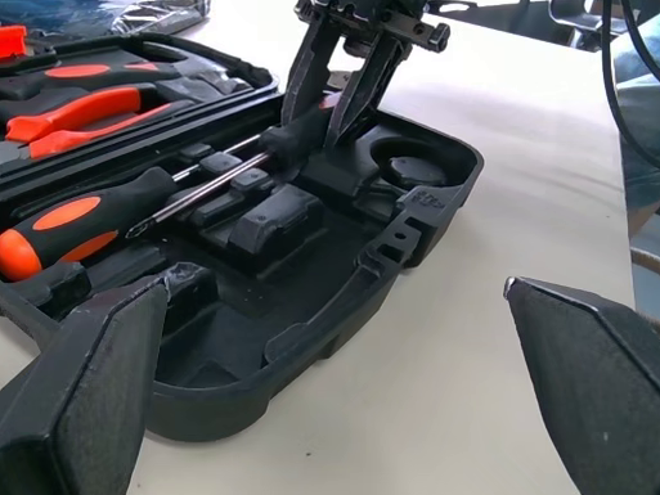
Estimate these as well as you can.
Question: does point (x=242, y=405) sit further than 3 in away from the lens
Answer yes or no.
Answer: Yes.

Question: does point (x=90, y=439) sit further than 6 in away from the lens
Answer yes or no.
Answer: No.

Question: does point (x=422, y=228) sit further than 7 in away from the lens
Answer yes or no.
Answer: Yes.

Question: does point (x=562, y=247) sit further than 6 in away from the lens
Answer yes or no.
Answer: Yes.

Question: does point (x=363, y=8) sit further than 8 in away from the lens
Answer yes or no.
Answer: Yes.

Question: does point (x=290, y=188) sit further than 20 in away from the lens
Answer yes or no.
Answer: No.

